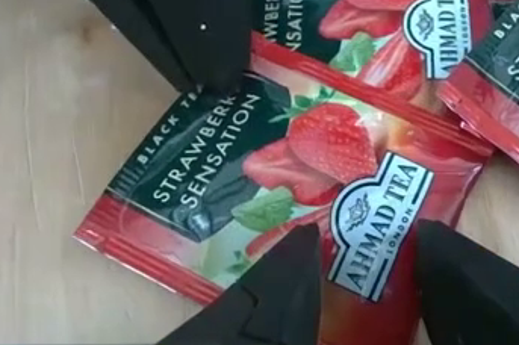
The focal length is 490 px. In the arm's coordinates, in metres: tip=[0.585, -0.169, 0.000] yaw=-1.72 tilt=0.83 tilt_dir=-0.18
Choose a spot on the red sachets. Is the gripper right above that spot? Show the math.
Red sachets: pixel (282, 174)
Where the gripper would land: (359, 245)
Offset right in the picture ~ -0.019 m
Offset up in the picture ~ 0.016 m
Picture right, in the arm's axes = (cos(yaw), sin(yaw)) = (cos(-1.72), sin(-1.72)) = (-0.149, -0.989)
Picture up, in the arm's axes = (-sin(yaw), cos(yaw)) = (0.989, -0.149)
Move = offset right * picture right + offset up * picture up = -0.019 * (-0.149, -0.989) + 0.016 * (0.989, -0.149) = (0.019, 0.016) m
New position = tip + move = (0.585, -0.169) + (0.019, 0.016) = (0.604, -0.153) m
Length of the move = sqrt(0.019**2 + 0.016**2) = 0.025 m
Lined up (within 0.02 m)? 0.025 >= 0.02, so no
